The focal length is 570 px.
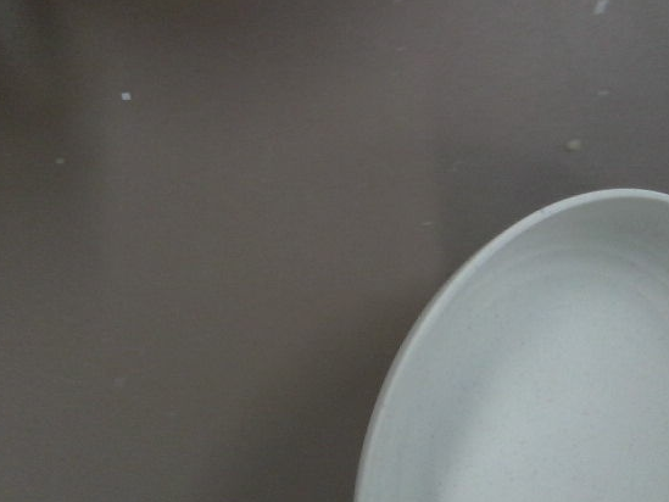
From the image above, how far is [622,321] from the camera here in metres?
0.221

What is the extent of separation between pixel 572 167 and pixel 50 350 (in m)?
0.246

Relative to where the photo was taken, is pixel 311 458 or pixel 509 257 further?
pixel 311 458

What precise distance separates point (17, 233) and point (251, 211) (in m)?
0.097

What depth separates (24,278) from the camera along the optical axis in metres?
0.230

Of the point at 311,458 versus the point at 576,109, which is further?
the point at 576,109

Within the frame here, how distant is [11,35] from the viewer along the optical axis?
0.235 metres

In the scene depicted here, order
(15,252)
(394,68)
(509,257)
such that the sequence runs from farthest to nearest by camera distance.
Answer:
(394,68) > (15,252) > (509,257)

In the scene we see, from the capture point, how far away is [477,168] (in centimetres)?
26.4

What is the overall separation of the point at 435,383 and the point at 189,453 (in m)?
0.115

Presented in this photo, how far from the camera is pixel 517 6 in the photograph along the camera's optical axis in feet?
0.877

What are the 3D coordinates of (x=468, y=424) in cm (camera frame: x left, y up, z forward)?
(-4.7, -6.1, 20.0)

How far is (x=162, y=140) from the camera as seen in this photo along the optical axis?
24.3 cm

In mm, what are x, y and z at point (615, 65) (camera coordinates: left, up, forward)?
(-135, 89, 274)

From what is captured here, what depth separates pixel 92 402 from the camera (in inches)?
9.19

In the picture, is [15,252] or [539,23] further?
[539,23]

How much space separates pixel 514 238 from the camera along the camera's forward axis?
0.191 metres

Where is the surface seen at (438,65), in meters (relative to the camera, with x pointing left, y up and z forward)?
(-0.047, 0.085, 0.261)

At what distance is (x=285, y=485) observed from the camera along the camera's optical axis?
24.6cm

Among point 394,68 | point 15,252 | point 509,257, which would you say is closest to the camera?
point 509,257

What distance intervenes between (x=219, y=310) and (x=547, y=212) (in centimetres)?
13.7

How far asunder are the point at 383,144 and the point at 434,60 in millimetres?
46

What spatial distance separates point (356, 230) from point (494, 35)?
0.112m
